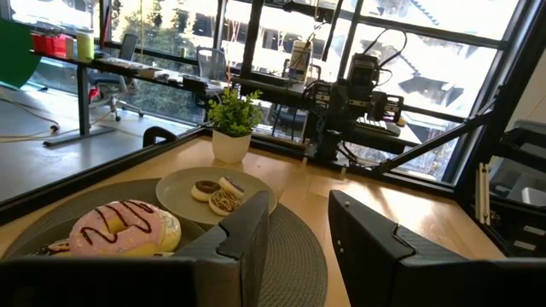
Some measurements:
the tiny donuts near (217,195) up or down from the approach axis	down
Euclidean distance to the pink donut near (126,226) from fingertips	21.5 centimeters
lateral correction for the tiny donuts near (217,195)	left
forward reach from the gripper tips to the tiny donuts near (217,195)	29.4 centimeters
